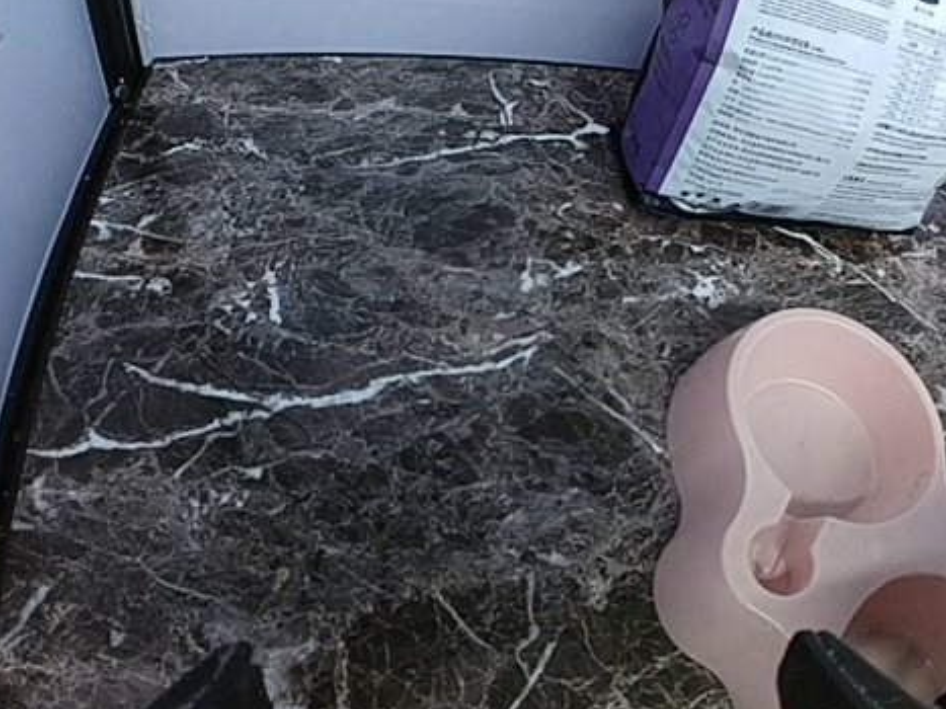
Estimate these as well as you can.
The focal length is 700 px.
Input: How does the arm need to move the fingertips, in the gripper frame, to reach the bag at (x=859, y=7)?
Output: 19.3 cm right, 11.1 cm up, 31.6 cm forward
Input: What lateral offset separates the pink double bowl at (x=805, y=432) from the gripper's fingertips?
Output: 16.2 cm right
Input: Estimate how much forward motion is left before the fingertips draw even with the pink double bowl.
Output: 24.7 cm
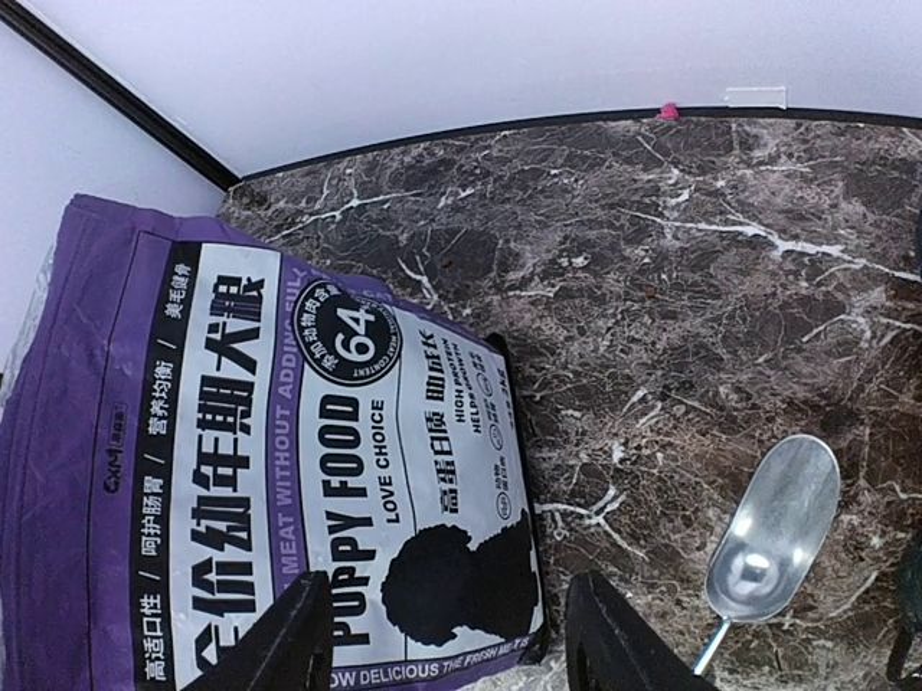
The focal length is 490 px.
Input: What lateral offset separates the metal scoop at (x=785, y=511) from the gripper's fingertips?
Output: 18.6 cm right
Input: Estimate how much forward motion is left before the fingertips draw even with the bag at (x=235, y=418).
Output: 10.7 cm
